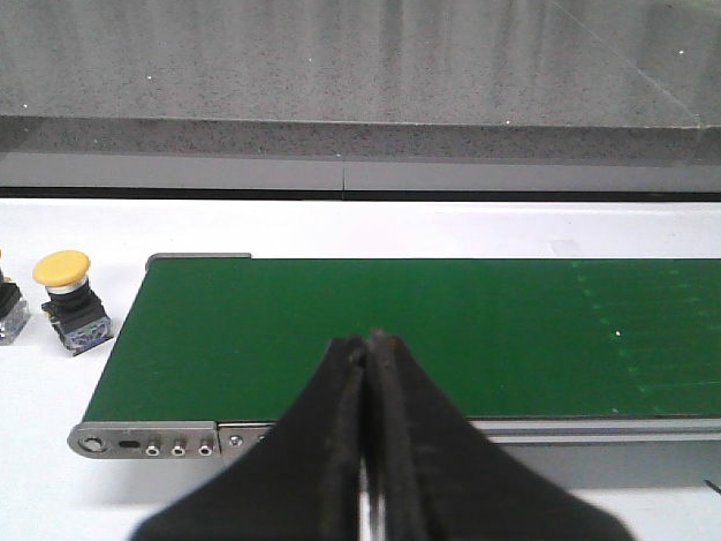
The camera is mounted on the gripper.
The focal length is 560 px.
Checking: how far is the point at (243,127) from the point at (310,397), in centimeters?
Around 52.6 cm.
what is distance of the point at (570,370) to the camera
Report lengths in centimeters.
Around 35.8 cm.
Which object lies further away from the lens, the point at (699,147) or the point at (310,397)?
The point at (699,147).
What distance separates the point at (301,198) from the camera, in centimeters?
Around 64.0 cm.
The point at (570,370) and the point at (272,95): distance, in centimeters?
Around 43.4 cm.
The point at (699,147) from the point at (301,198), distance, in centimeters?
Around 43.3 cm.
